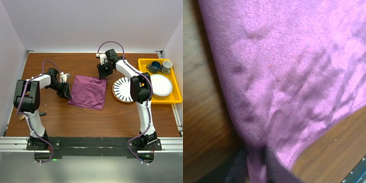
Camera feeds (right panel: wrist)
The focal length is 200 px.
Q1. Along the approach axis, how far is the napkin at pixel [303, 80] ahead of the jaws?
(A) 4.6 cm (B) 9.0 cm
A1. (A)

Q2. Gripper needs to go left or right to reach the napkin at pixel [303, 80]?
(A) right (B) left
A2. (A)

